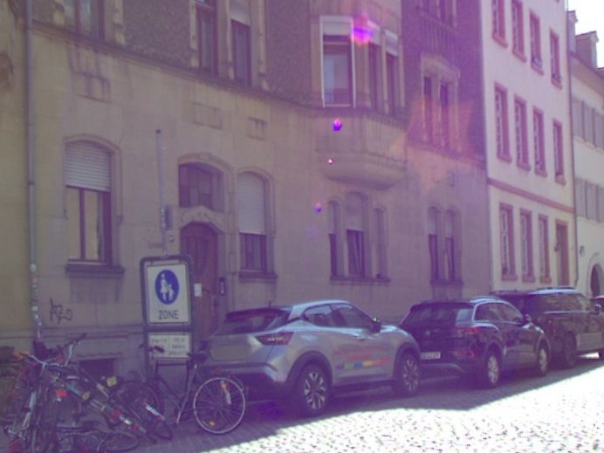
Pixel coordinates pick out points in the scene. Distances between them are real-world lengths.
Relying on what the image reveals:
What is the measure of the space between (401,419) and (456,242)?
1337cm

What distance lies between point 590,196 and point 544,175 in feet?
22.2

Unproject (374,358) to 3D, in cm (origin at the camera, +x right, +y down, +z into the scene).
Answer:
(106, 189, 1275)

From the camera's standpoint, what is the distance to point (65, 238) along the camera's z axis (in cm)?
1270

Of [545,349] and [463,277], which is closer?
[545,349]

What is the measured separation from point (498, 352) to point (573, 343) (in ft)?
14.0

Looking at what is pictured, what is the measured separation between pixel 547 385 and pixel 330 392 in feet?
19.0

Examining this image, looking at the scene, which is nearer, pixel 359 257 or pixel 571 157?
pixel 359 257

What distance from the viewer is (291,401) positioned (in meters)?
11.2

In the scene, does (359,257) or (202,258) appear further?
(359,257)

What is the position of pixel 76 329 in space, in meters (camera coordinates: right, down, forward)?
(-3.33, 1.48, 12.74)

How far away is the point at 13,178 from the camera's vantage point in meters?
12.1

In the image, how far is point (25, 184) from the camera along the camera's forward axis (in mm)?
12248

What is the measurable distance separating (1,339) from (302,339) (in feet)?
13.4

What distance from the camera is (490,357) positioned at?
1458 cm

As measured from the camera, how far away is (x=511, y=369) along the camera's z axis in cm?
1542

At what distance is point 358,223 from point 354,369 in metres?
7.96

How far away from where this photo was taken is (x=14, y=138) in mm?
12179

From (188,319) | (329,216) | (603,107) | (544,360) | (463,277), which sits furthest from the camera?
(603,107)

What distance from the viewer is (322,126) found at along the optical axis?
1839 cm

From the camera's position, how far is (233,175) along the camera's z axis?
16032 millimetres

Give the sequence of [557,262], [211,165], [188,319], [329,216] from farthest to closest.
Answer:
1. [557,262]
2. [329,216]
3. [211,165]
4. [188,319]

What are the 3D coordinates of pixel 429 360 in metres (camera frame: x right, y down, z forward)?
(2.15, 2.20, 14.53)
